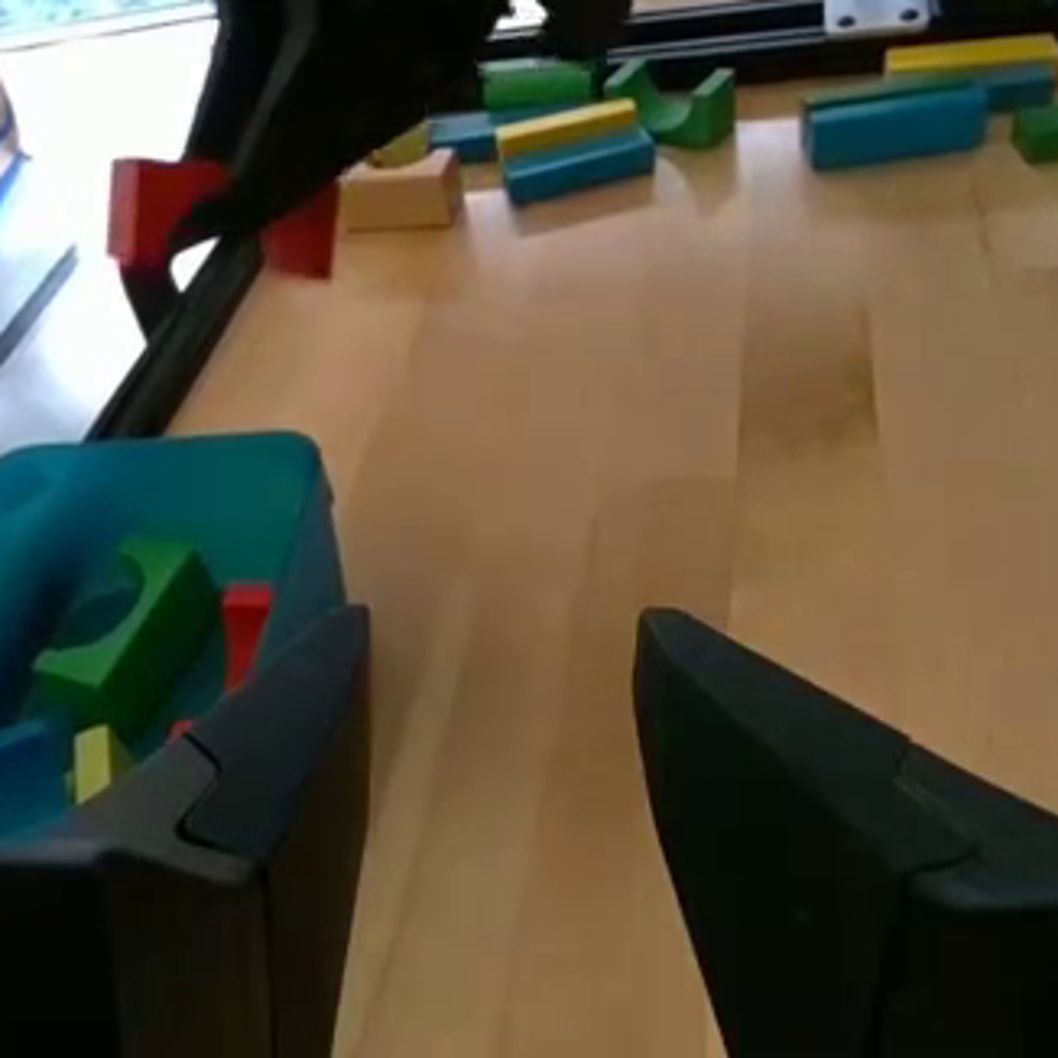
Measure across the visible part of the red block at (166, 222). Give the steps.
True span ≈ 2.6 cm
Endpoints: (164, 263), (169, 162)
Apparent span = sqrt((169 - 164)^2 + (263 - 162)^2) = 101 px
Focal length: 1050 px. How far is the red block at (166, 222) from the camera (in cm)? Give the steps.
Distance from the camera = focal length * true span / apparent span = 1050 * 2.6 / 101 = 27.0 cm
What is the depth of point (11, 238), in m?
2.794
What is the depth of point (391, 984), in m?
0.266
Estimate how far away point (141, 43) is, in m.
3.662
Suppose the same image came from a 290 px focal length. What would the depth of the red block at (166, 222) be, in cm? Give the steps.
Distance from the camera = focal length * true span / apparent span = 290 * 2.6 / 101 = 7.5 cm
